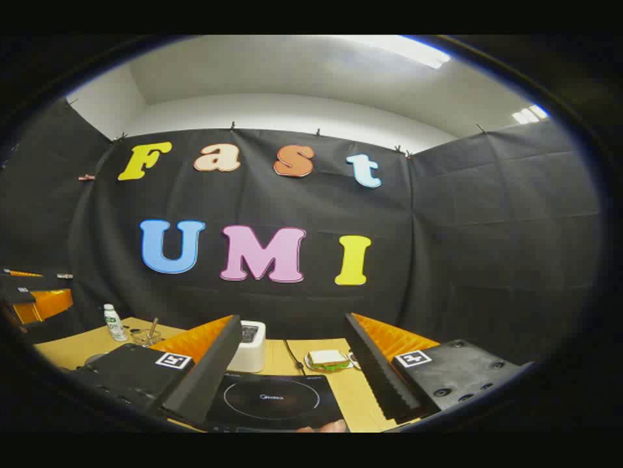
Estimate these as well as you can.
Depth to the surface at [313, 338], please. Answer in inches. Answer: Roughly 30.6 inches from the viewpoint.
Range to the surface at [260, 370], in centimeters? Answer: I'd estimate 41.7 centimeters.
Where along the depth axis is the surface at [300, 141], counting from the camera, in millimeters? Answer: I'd say 879 millimeters.
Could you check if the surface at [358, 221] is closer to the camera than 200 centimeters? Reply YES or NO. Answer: YES
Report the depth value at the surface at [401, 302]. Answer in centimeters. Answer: About 90.1 centimeters.
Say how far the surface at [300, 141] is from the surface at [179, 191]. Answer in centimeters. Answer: Straight line: 64.3 centimeters.
